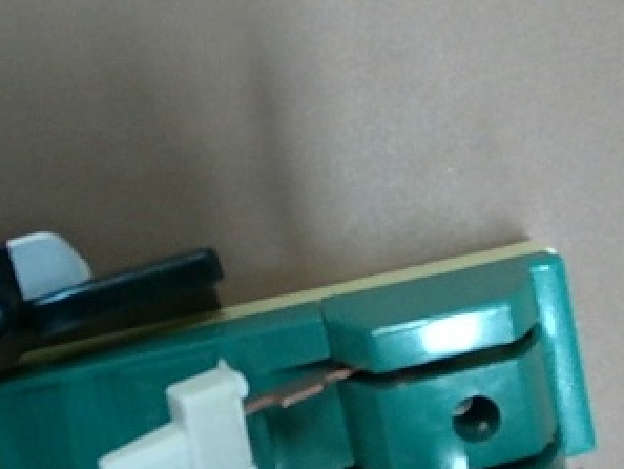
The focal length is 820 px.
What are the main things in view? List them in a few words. green switch-like device, white plastic piece, copper-coloured strip, black and white part
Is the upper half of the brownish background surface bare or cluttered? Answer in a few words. mostly bare
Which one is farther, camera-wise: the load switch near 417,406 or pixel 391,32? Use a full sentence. Of the pair the load switch near 417,406 and pixel 391,32, the one farther out is pixel 391,32.
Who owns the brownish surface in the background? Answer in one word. Unknown
